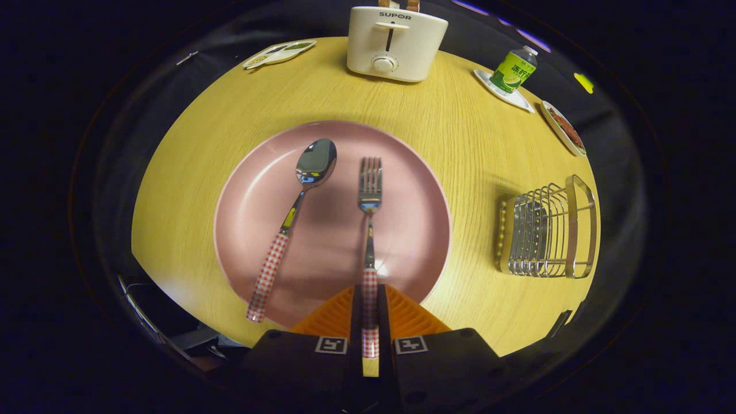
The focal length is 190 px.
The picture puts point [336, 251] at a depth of 6.2 in.
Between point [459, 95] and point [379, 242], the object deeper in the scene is point [459, 95].
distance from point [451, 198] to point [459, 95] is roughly 8.7 in
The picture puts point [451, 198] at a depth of 7.1 in.
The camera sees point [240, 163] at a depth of 5.6 in.
